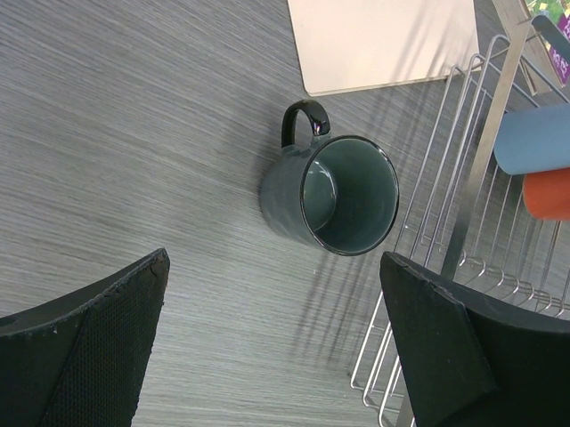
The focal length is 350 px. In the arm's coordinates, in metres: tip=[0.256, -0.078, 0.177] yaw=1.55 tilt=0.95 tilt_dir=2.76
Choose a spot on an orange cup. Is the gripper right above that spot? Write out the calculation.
Orange cup: at (545, 189)
Going straight down, the gripper lands at: (195, 235)
Gap right in the picture ≈ 0.409 m
Gap up in the picture ≈ 0.047 m
Picture right, in the arm's axes = (cos(yaw), sin(yaw)) = (cos(1.55), sin(1.55)) = (0.021, 1.000)
Picture up, in the arm's axes = (-sin(yaw), cos(yaw)) = (-1.000, 0.021)
Move = gap right × picture right + gap up × picture up = 0.409 × (0.021, 1.000) + 0.047 × (-1.000, 0.021) = (-0.038, 0.410) m
Target = tip + move = (0.256, -0.078) + (-0.038, 0.410) = (0.218, 0.332) m
Length of the move = √((-0.038)² + 0.410²) = 0.412 m
Lined up (within 0.02 m)? 0.412 ≥ 0.02, so no
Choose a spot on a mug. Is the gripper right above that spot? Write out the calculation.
Mug: at (329, 196)
Going straight down, the gripper lands at: (195, 235)
Gap right in the picture ≈ 0.127 m
Gap up in the picture ≈ 0.035 m
Picture right, in the arm's axes = (cos(yaw), sin(yaw)) = (cos(1.55), sin(1.55)) = (0.021, 1.000)
Picture up, in the arm's axes = (-sin(yaw), cos(yaw)) = (-1.000, 0.021)
Move = gap right × picture right + gap up × picture up = 0.127 × (0.021, 1.000) + 0.035 × (-1.000, 0.021) = (-0.032, 0.128) m
Target = tip + move = (0.256, -0.078) + (-0.032, 0.128) = (0.224, 0.050) m
Length of the move = √((-0.032)² + 0.128²) = 0.132 m
Lined up (within 0.02 m)? 0.132 ≥ 0.02, so no
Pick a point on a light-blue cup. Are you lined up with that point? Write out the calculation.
Light-blue cup: at (533, 137)
Going straight down, the gripper lands at: (195, 235)
Gap right in the picture ≈ 0.348 m
Gap up in the picture ≈ 0.100 m
Picture right, in the arm's axes = (cos(yaw), sin(yaw)) = (cos(1.55), sin(1.55)) = (0.021, 1.000)
Picture up, in the arm's axes = (-sin(yaw), cos(yaw)) = (-1.000, 0.021)
Move = gap right × picture right + gap up × picture up = 0.348 × (0.021, 1.000) + 0.100 × (-1.000, 0.021) = (-0.093, 0.350) m
Target = tip + move = (0.256, -0.078) + (-0.093, 0.350) = (0.163, 0.272) m
Length of the move = √((-0.093)² + 0.350²) = 0.362 m
Lined up (within 0.02 m)? 0.362 ≥ 0.02, so no
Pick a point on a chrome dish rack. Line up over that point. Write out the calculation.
Chrome dish rack: at (476, 235)
Going straight down, the gripper lands at: (195, 235)
Gap right in the picture ≈ 0.359 m
Gap up in the picture ≈ -0.012 m
Picture right, in the arm's axes = (cos(yaw), sin(yaw)) = (cos(1.55), sin(1.55)) = (0.021, 1.000)
Picture up, in the arm's axes = (-sin(yaw), cos(yaw)) = (-1.000, 0.021)
Move = gap right × picture right + gap up × picture up = 0.359 × (0.021, 1.000) + (-0.012) × (-1.000, 0.021) = (0.020, 0.359) m
Target = tip + move = (0.256, -0.078) + (0.020, 0.359) = (0.276, 0.281) m
Length of the move = √(0.020² + 0.359²) = 0.360 m
Lined up to begin with (within 0.02 m)? 0.360 ≥ 0.02, so no
